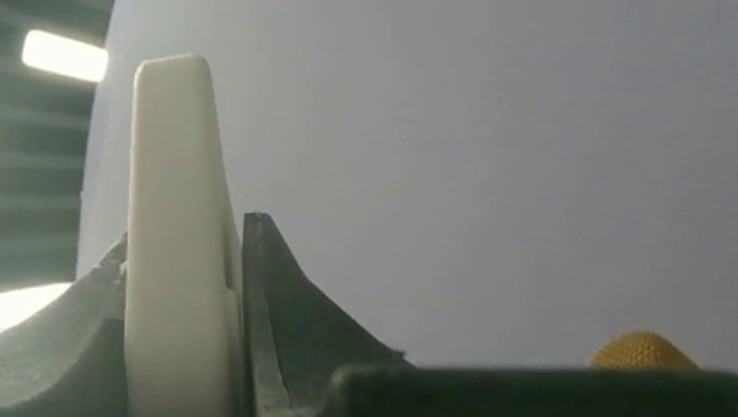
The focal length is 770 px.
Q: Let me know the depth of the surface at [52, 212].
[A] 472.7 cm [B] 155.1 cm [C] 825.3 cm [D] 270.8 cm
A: [D]
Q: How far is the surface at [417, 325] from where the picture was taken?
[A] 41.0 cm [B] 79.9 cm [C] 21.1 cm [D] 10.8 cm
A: [B]
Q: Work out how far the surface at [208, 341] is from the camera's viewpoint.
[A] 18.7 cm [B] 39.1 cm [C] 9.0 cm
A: [C]
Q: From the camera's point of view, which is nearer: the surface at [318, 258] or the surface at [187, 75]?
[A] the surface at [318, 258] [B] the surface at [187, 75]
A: [B]
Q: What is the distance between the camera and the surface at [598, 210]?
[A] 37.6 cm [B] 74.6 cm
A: [B]
